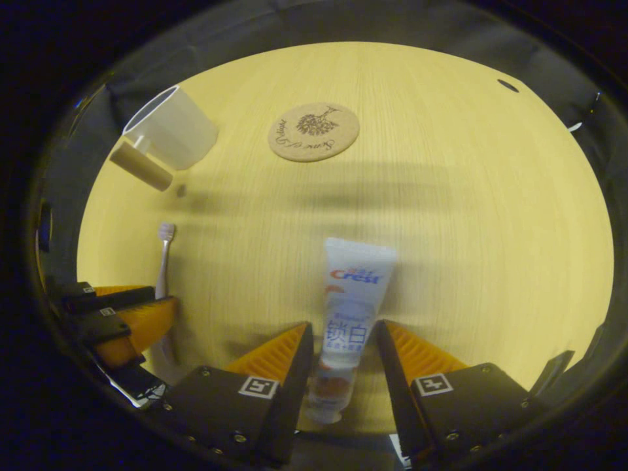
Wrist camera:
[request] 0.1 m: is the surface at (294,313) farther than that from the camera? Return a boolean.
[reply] true
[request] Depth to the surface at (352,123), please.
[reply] 17.8 cm
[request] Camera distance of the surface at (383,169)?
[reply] 16.3 cm
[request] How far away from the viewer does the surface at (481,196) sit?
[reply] 14.0 cm
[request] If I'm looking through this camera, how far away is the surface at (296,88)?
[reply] 21.0 cm
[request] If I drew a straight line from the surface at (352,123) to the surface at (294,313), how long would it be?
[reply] 20.1 cm
